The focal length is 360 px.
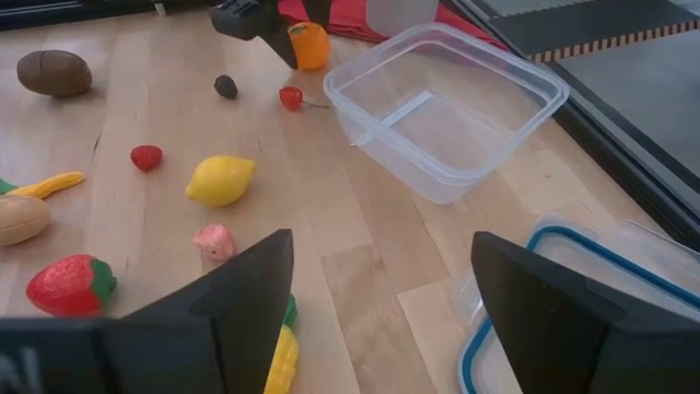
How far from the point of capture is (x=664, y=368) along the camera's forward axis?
0.05 meters

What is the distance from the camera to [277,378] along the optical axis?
0.672 ft

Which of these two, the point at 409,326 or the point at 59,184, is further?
the point at 59,184

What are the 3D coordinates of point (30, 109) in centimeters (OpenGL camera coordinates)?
(-36.6, 9.6, -40.5)

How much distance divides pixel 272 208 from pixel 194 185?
0.225 ft

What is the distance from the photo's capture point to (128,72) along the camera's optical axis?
448mm

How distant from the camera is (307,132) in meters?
0.38

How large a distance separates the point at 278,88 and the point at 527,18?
7.429ft

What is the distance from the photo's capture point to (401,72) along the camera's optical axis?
0.40m

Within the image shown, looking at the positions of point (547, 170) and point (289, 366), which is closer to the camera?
point (289, 366)

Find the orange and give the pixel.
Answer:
(310, 44)

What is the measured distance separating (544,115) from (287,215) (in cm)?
23.4

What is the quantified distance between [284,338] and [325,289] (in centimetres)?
6.2

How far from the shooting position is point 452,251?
0.964 ft

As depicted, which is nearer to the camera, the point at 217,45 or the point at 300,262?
the point at 300,262

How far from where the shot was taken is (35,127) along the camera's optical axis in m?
0.39

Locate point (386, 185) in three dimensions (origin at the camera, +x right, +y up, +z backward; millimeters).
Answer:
(35, 8, -336)

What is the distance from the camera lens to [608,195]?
0.33 meters
